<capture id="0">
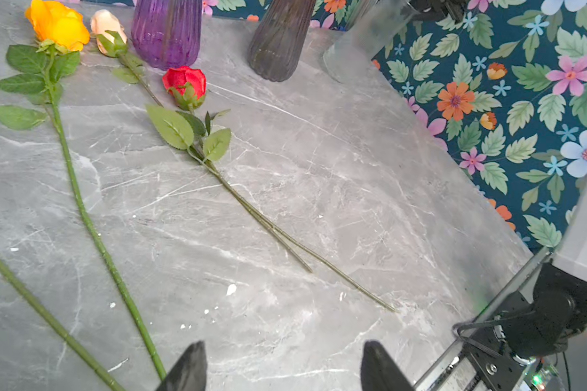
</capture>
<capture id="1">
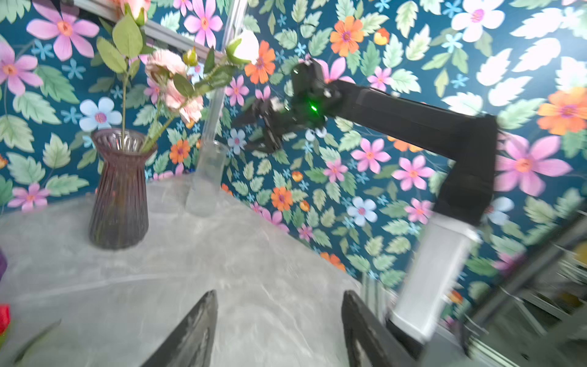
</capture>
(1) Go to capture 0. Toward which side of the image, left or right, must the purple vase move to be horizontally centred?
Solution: Right
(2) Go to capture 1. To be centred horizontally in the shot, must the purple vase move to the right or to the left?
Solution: Right
